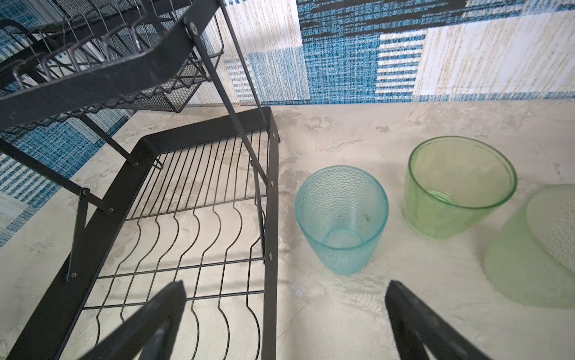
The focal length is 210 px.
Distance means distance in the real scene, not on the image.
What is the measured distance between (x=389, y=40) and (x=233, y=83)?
1.167 ft

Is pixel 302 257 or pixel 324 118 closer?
pixel 302 257

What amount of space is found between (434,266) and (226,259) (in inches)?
9.96

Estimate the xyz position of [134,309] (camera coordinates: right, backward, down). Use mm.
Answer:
(-203, -275, 160)

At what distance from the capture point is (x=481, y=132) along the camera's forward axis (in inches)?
12.69

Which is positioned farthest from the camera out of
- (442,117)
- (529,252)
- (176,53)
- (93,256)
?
(442,117)

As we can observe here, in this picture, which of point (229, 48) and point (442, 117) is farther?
point (229, 48)

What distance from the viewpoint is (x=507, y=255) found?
18.3cm

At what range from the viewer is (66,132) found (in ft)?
1.91

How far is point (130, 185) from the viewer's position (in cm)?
38.4

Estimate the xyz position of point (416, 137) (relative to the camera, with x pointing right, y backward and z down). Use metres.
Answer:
(0.211, -0.346, -0.065)

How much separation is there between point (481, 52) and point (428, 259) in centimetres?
32.5

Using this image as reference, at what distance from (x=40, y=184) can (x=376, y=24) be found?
0.87 metres

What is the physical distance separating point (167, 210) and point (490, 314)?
0.44 meters

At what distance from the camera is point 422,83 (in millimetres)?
395

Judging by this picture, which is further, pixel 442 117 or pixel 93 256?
pixel 442 117

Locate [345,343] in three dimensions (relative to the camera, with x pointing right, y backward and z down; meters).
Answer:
(0.060, -0.221, 0.159)

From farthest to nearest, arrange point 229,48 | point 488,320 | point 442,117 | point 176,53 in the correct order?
point 229,48
point 442,117
point 488,320
point 176,53

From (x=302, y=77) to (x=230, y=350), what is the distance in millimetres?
459

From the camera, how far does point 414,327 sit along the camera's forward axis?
7.7cm

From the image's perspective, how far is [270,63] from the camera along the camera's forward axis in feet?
1.50

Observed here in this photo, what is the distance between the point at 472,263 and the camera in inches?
9.19

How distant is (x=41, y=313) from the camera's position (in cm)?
24.7
